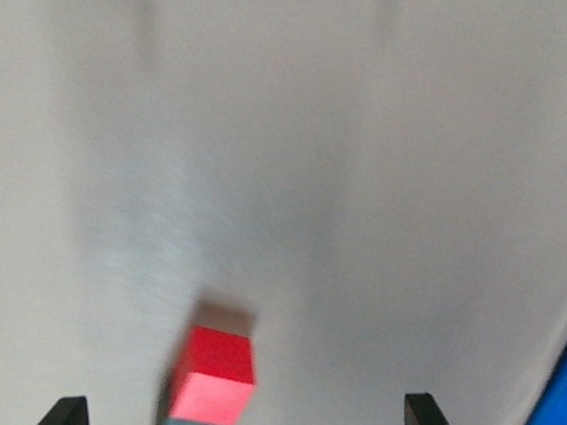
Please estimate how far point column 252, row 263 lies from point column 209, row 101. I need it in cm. About 9.0 cm
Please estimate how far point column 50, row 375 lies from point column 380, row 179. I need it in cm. About 21.3 cm
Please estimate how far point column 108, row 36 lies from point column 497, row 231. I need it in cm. About 21.7 cm
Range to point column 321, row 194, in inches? About 10.4 in
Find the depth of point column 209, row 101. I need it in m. About 0.234 m
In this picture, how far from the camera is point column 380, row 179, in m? About 0.264 m
